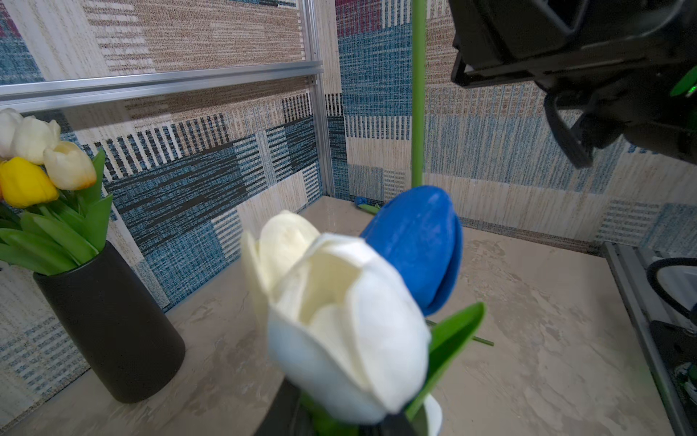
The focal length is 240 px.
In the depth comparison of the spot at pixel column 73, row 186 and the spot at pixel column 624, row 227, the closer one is the spot at pixel column 73, row 186.
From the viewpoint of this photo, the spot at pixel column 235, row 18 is 52.2 centimeters away.
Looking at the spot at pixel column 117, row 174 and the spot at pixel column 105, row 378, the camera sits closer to the spot at pixel column 105, row 378.
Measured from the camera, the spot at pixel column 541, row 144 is 51.9 centimeters away.
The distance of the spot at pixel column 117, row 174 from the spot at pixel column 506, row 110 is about 76.6 centimeters.
